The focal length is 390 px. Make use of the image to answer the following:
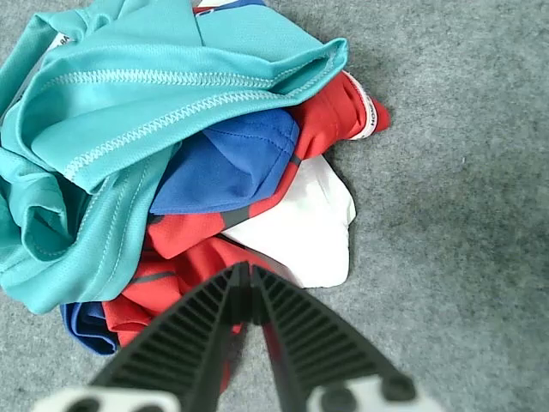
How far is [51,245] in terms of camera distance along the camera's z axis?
0.630 ft

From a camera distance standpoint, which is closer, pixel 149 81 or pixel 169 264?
pixel 149 81

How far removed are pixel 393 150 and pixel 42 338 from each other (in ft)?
0.96

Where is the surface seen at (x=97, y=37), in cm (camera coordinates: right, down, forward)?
(-9.1, -8.8, 20.2)

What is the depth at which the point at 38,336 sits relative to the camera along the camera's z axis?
0.30m

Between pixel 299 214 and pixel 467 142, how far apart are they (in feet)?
0.37

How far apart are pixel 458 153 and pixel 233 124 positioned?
0.14m

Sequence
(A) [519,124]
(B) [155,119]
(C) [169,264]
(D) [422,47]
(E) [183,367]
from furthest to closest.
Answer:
(D) [422,47] → (A) [519,124] → (C) [169,264] → (B) [155,119] → (E) [183,367]

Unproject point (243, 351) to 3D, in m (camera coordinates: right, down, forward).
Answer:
(-0.020, 0.095, 0.255)

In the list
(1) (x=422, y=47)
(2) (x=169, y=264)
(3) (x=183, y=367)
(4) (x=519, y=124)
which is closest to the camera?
(3) (x=183, y=367)

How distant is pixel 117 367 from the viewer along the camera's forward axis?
3.33 inches

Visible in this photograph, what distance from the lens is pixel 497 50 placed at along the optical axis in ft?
0.80

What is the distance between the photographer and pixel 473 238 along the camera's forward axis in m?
0.23

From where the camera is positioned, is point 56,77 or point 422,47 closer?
point 56,77

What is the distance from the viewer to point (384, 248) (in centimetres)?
24.1

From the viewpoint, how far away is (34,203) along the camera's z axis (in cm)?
17.6

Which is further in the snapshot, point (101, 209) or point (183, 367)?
point (101, 209)

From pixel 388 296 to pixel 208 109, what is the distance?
15.3 cm

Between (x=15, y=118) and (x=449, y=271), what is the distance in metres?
0.25

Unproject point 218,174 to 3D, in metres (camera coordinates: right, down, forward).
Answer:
(-0.028, -0.016, 0.197)

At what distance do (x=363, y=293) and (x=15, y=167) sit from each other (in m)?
0.21

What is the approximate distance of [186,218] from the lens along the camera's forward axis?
0.19 m

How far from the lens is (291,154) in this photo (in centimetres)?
18.9
